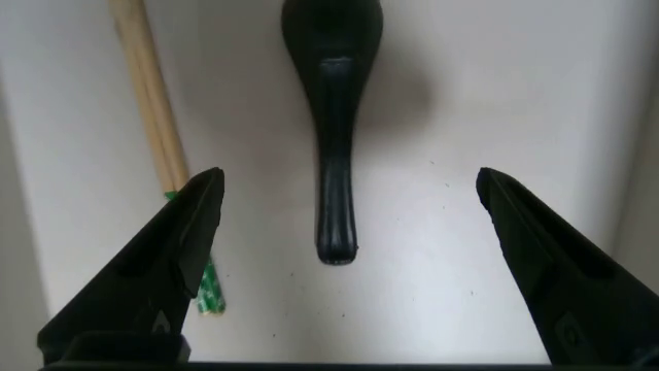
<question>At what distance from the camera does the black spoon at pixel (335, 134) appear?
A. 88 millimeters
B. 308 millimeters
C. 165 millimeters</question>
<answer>C</answer>
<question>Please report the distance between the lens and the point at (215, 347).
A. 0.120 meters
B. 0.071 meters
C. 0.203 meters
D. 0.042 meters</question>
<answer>C</answer>
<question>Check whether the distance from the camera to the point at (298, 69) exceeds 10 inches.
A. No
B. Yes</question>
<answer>A</answer>
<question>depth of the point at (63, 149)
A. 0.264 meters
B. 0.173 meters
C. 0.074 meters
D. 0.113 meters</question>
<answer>B</answer>
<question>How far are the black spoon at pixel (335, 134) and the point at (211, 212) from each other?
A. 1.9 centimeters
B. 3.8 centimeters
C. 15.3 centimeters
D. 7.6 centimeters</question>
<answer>D</answer>
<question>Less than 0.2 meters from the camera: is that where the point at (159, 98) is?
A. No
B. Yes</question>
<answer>B</answer>
